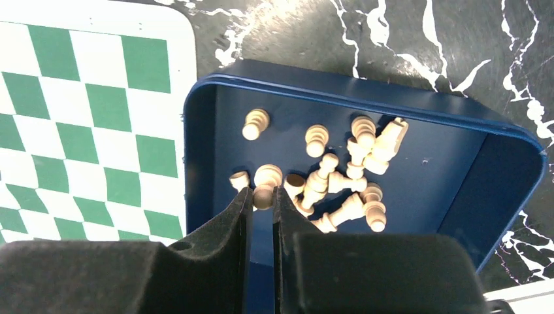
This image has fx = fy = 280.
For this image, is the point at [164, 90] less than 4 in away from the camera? No.
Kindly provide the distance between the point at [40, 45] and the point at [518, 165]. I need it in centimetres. 31.9 cm.
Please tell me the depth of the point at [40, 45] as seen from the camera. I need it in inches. 8.2 in.
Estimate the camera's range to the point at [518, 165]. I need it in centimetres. 14.6 cm.
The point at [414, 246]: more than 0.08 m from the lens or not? No.
